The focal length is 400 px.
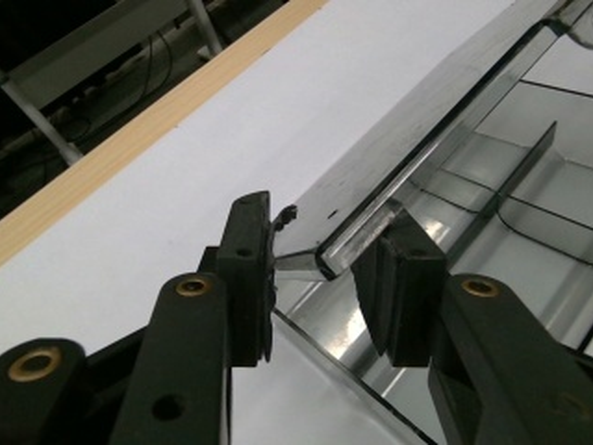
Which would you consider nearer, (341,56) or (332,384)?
(332,384)

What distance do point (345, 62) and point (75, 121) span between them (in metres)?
1.830

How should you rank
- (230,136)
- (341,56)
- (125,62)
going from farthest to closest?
1. (125,62)
2. (341,56)
3. (230,136)

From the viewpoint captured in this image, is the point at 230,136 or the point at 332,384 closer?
the point at 332,384

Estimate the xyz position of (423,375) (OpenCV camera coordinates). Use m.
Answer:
(0.058, 0.070, 0.185)

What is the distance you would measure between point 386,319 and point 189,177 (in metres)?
0.261

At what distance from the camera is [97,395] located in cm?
6.4

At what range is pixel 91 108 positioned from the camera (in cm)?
184.4

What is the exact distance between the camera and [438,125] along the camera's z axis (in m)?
0.097

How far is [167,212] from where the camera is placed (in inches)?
11.76

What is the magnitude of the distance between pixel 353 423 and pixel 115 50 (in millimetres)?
1733

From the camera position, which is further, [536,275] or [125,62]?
[125,62]

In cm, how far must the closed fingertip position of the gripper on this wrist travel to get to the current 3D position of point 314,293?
11.9

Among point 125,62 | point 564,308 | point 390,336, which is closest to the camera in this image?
point 390,336

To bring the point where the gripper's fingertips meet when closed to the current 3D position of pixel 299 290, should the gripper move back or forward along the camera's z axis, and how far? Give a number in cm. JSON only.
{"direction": "forward", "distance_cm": 11.6}

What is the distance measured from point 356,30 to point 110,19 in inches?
57.15

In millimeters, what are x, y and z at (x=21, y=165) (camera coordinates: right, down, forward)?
(-1181, -242, 1680)

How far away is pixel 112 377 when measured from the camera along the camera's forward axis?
67 mm

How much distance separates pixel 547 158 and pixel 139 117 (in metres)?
0.383

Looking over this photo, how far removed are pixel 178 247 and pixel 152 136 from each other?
7.18 inches

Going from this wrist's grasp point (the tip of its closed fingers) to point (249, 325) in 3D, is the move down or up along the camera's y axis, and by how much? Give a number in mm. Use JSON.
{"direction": "down", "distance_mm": 19}

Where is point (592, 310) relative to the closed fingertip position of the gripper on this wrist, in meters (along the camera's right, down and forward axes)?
(0.127, 0.038, 0.072)

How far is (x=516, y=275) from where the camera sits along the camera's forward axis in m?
0.202

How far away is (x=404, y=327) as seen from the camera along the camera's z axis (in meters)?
0.081

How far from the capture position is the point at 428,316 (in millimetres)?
81

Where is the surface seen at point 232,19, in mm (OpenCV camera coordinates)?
(-328, -1036, 2038)

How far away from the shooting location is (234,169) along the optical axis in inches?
12.14
